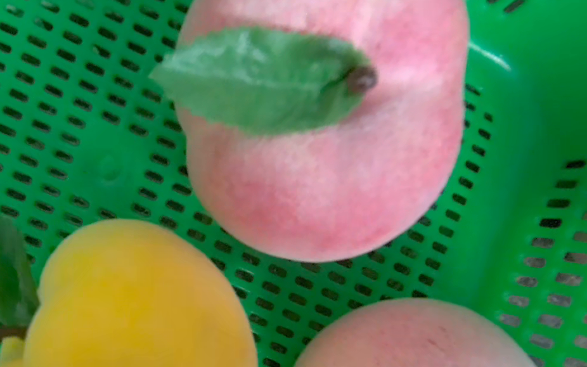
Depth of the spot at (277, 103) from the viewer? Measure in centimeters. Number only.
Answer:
9.8
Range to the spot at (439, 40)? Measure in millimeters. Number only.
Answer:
117
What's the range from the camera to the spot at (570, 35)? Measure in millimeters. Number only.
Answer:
190
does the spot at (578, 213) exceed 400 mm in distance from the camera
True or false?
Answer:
false
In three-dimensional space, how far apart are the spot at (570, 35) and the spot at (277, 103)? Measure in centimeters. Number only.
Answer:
13.5
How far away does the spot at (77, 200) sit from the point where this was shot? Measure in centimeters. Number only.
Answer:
15.2
